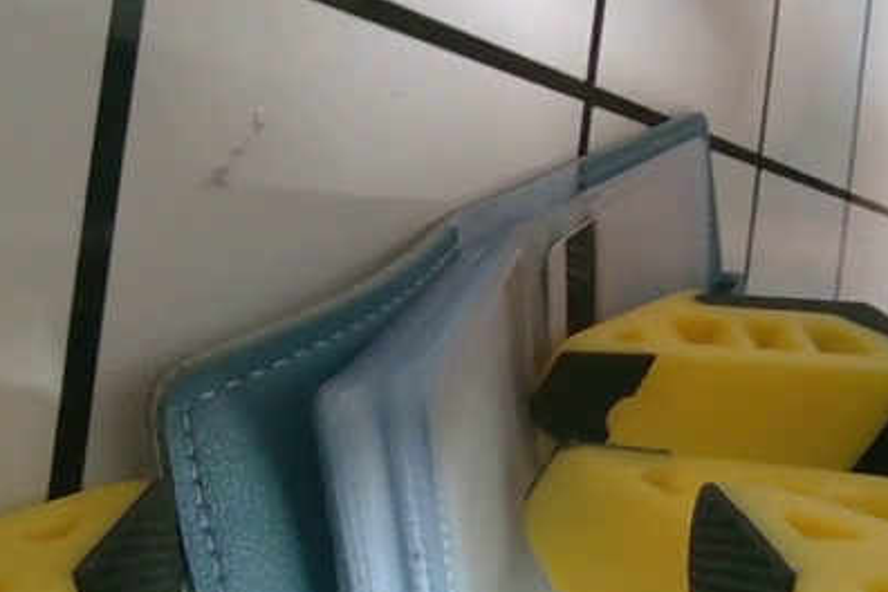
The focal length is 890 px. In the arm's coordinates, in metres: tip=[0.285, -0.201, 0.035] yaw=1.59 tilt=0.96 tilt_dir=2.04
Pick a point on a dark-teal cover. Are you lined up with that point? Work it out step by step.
Dark-teal cover: at (238, 521)
Where the gripper would land, going straight down: (370, 500)
Gap right in the picture ~ -0.010 m
Gap up in the picture ~ -0.002 m
Picture right, in the arm's axes = (cos(yaw), sin(yaw)) = (cos(1.59), sin(1.59)) = (-0.019, 1.000)
Picture up, in the arm's axes = (-sin(yaw), cos(yaw)) = (-1.000, -0.019)
Move = gap right * picture right + gap up * picture up = -0.010 * (-0.019, 1.000) + (-0.002) * (-1.000, -0.019) = (0.002, -0.010) m
Goal = tip + move = (0.285, -0.201) + (0.002, -0.010) = (0.287, -0.211) m
Length of the move = sqrt(0.002**2 + (-0.010)**2) = 0.010 m
Lined up (within 0.02 m)? 0.010 < 0.02, so yes
